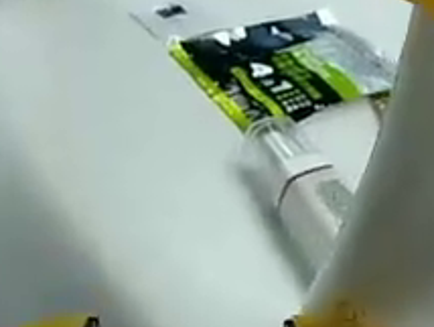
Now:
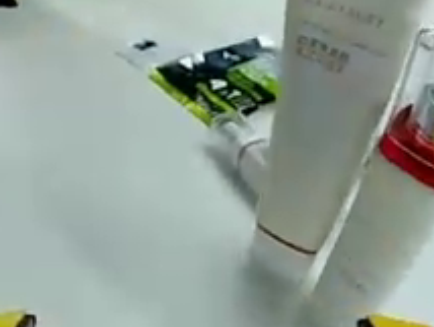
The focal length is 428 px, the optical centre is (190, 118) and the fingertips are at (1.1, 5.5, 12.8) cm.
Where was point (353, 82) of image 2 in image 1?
out of view
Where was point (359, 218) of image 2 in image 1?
out of view
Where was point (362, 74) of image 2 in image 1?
out of view
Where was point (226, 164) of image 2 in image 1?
[264, 198]
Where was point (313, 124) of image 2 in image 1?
out of view
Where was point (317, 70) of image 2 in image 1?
out of view
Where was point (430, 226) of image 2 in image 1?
out of view
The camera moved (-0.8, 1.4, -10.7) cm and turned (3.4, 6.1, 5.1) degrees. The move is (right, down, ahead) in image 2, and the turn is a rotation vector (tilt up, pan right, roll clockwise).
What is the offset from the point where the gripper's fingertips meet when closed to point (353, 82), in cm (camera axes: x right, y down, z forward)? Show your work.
In image 1: out of view, so can't triangulate
Depth by eye ≈ 16.1 cm
Right of the camera ≈ 6.5 cm
Down from the camera ≈ -1.4 cm
From the fingertips = (right, down, depth) - fingertips = (6.5, -1.4, 16.1) - (1.1, 5.5, 12.8) = (5.4, -6.9, 3.3) cm
Between the fingers? no
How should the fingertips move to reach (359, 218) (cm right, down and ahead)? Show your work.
In image 1: out of view, so can't triangulate
Depth by eye ≈ 16.6 cm
Right of the camera ≈ 7.1 cm
Down from the camera ≈ 4.2 cm
From the fingertips = (right, down, depth) - fingertips = (7.1, 4.2, 16.6) - (1.1, 5.5, 12.8) = (6.0, -1.3, 3.8) cm
Between the fingers? no
